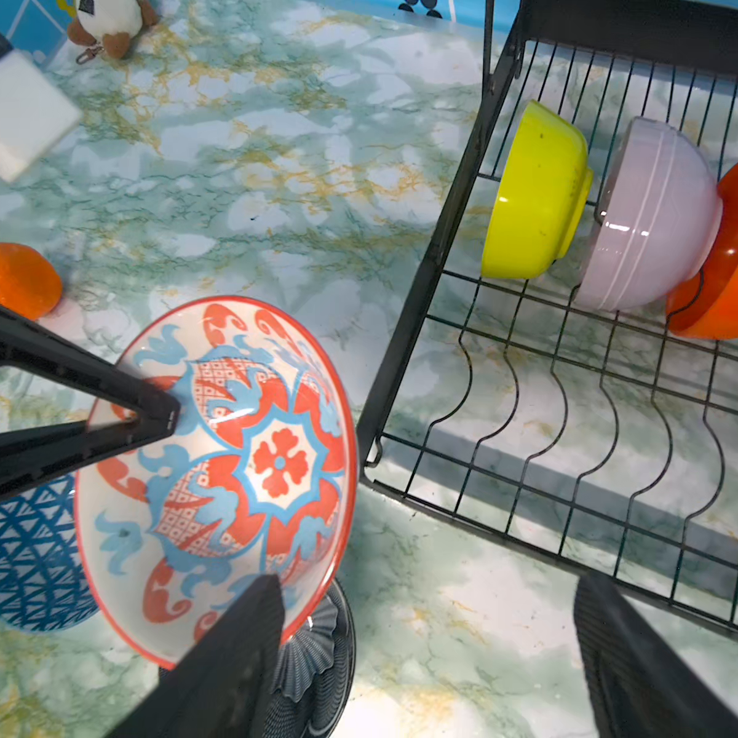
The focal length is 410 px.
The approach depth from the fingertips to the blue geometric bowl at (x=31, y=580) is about 12 cm.
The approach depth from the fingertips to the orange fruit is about 26 cm.
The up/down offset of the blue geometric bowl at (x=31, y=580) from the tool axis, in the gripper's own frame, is 16 cm down.
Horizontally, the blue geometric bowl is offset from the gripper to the left.
